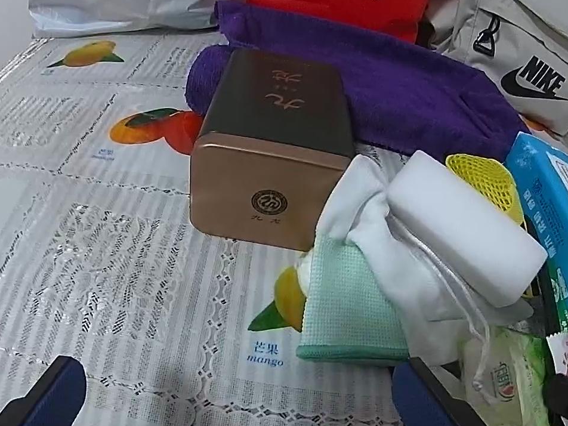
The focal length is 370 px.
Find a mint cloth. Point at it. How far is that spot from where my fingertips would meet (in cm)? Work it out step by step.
Where the fingertips would meet: at (239, 350), depth ≈ 13.1 cm
Mint cloth: at (340, 311), depth ≈ 16.2 cm
Ahead = object depth − fingertip depth = 16.2 − 13.1 = 3.1 cm
Right of the fingertips ≈ 4.6 cm
Down from the fingertips ≈ -0.9 cm
Distance = √(ahead² + right² + down²) = √(3.1² + 4.6² + (-0.9)²) = 5.6 cm
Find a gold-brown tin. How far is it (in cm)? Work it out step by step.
Location: (276, 151)
Edge pixels: (198, 135), (348, 165)
Apparent size = √((348 − 198)² + (165 − 135)²) = 153 px
True size ≈ 7.1 cm
Distance from the camera = focal length × true size / apparent size = 370 × 7.1 / 153 = 17.2 cm
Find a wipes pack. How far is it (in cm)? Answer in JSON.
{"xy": [509, 384], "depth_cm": 12.2}
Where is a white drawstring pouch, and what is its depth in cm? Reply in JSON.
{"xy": [400, 271], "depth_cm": 15.3}
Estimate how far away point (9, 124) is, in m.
0.253
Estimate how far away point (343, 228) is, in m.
0.163
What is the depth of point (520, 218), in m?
0.139
